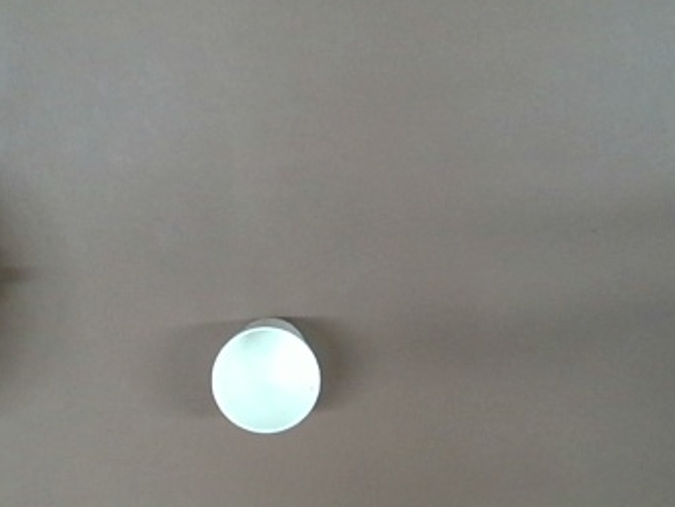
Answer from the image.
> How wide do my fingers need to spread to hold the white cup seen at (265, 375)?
about 3 inches
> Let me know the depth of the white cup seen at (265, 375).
about 22 inches
